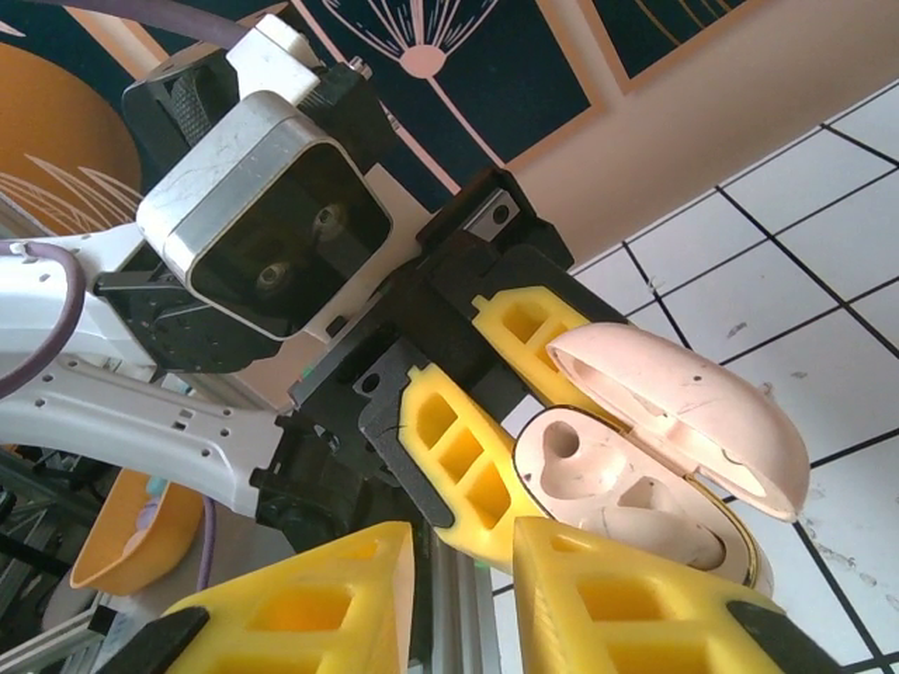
To tow the white tile near (756, 295) closer to the centre of the photo, which side of it should the rope be tied to, left or right? -> left
Would the lid near (700, 417) take up more of the picture if it were relocated to the white tile near (756, 295)'s position? -> no
Suppose a fan blew on the lid near (700, 417) from the side that faces the centre of the picture. Which way would it get pushed, left or right? -> right
